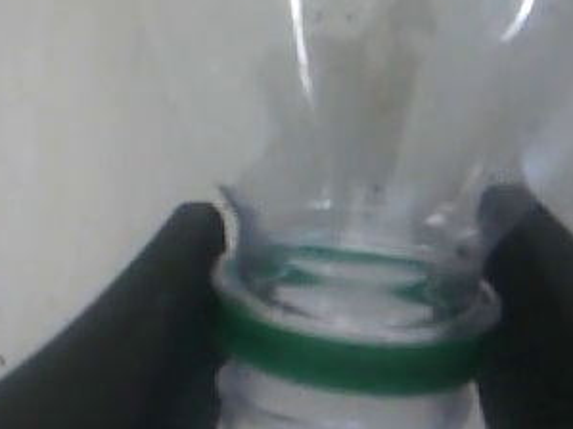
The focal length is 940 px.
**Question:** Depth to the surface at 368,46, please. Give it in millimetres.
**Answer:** 134 mm

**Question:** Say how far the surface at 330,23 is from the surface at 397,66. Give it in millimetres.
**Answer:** 12 mm

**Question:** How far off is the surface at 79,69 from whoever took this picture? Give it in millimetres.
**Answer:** 148 mm

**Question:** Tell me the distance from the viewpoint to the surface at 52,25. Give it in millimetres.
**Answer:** 147 mm

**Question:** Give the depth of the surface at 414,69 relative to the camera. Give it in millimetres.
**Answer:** 134 mm

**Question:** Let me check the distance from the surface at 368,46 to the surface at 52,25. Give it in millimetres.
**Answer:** 50 mm

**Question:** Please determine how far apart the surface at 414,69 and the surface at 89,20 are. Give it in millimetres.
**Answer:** 51 mm

